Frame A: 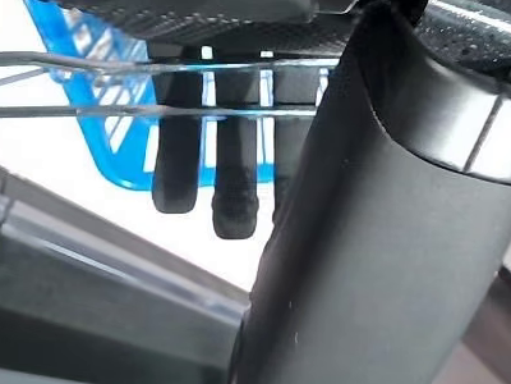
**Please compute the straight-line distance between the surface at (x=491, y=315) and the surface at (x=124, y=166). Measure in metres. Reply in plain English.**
Roughly 1.101 m in a straight line.

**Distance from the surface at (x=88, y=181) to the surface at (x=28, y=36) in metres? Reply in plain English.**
Approximately 0.281 m.

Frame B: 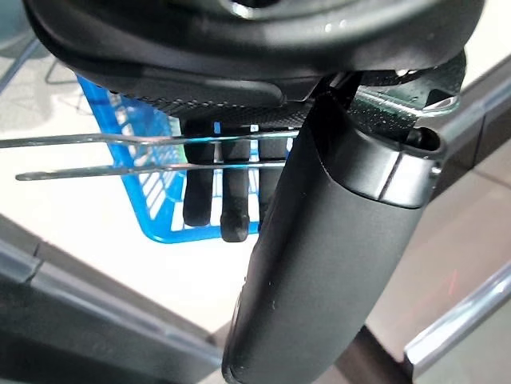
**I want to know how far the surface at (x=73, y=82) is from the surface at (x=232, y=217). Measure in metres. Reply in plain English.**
Roughly 0.579 m in a straight line.

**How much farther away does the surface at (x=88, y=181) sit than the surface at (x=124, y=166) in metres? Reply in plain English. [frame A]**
It's 0.451 m farther away.

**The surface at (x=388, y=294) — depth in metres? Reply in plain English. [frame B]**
The camera is 0.915 m from the surface at (x=388, y=294).

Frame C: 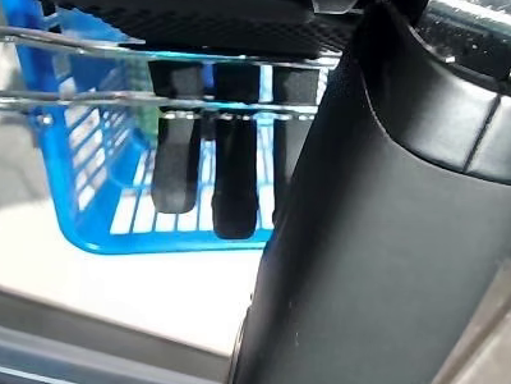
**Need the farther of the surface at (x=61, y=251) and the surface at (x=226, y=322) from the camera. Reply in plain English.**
That would be the surface at (x=226, y=322).

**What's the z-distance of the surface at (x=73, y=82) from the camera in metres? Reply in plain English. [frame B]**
The camera is 0.530 m from the surface at (x=73, y=82).

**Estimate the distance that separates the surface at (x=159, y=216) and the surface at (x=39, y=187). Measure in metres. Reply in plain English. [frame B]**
Best guess: 0.455 m.

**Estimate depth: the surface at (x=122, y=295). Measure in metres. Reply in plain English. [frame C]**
About 0.669 m from the camera.

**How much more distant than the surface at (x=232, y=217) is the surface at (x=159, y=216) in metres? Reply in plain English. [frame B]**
0.190 m, approximately.

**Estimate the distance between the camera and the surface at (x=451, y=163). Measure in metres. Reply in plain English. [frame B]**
1.046 m.

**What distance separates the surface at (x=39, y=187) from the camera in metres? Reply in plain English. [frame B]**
0.591 m or so.

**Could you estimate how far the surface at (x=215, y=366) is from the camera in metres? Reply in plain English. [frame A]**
Around 1.082 m.

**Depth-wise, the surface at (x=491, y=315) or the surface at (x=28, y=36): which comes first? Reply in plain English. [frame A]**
It's the surface at (x=28, y=36).

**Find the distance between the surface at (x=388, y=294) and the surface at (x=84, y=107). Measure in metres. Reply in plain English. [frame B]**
Close to 1.055 m.

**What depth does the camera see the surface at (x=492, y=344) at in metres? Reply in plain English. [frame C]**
Approximately 0.789 m.

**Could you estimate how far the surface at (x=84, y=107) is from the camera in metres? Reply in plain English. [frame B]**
I'd say 0.558 m.

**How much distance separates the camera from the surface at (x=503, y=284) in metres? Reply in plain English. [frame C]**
The depth is 0.806 m.

